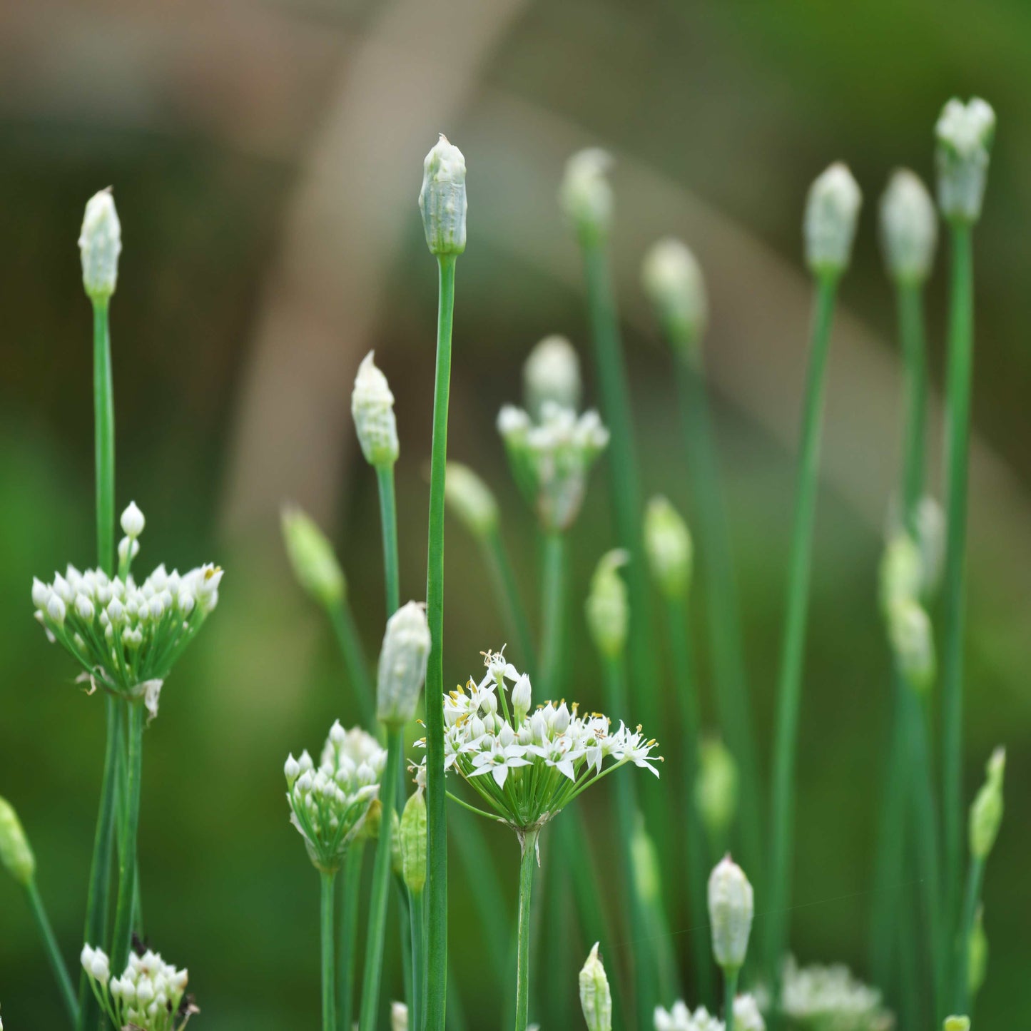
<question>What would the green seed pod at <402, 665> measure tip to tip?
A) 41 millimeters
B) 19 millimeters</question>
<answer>B) 19 millimeters</answer>
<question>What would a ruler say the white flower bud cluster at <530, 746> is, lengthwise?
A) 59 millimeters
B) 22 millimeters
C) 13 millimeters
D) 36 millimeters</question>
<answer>D) 36 millimeters</answer>
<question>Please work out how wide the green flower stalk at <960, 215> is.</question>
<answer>4 millimeters</answer>
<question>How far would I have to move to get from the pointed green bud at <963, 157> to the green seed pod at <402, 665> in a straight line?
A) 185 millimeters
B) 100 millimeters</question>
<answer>A) 185 millimeters</answer>
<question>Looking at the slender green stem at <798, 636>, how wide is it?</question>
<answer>4 millimeters</answer>
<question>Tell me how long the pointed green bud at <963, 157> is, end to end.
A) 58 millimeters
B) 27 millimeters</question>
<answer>B) 27 millimeters</answer>
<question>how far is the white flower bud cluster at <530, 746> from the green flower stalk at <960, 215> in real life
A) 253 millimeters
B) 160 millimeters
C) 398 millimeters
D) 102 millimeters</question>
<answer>B) 160 millimeters</answer>
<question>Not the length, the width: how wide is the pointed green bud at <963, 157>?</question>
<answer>11 millimeters</answer>
